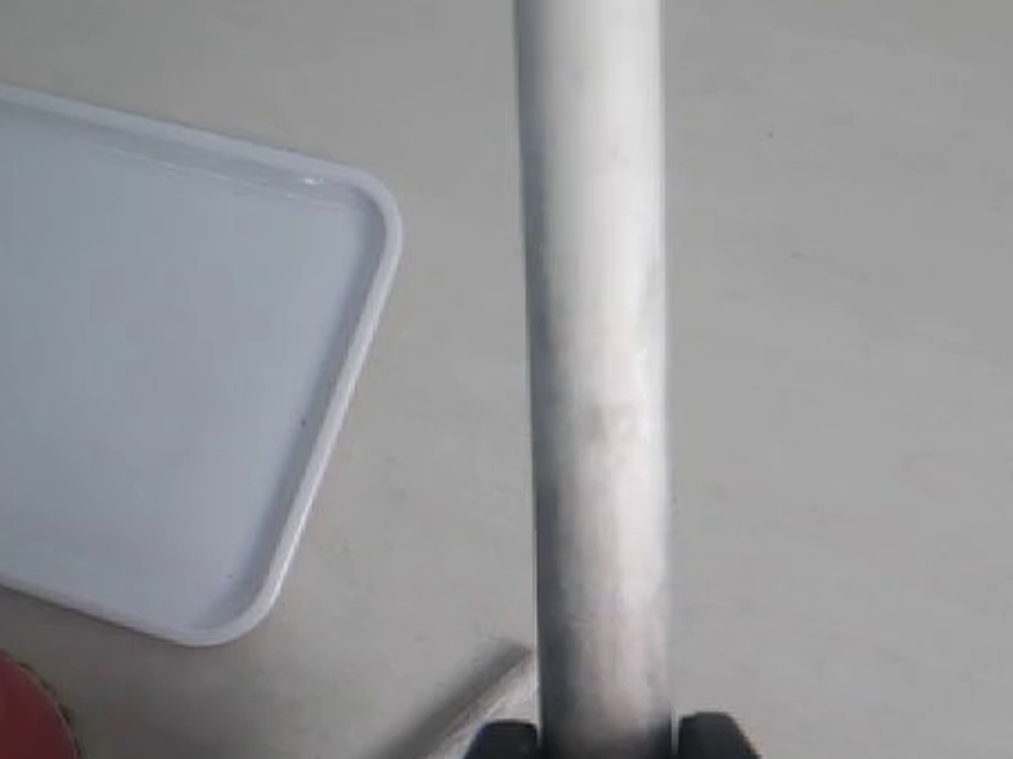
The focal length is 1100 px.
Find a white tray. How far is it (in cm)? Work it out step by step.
Position in the image: (126, 304)
Endpoints: (35, 594), (147, 119)
Apparent size = √((147 − 35)² + (594 − 119)²) = 488 px
Physical size ≈ 20.2 cm
Distance from the camera = focal length × physical size ÷ apparent size = 1100 × 20.2 ÷ 488 = 45.5 cm
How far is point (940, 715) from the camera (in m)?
0.38
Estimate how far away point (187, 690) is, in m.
0.42
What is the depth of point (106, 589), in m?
0.43
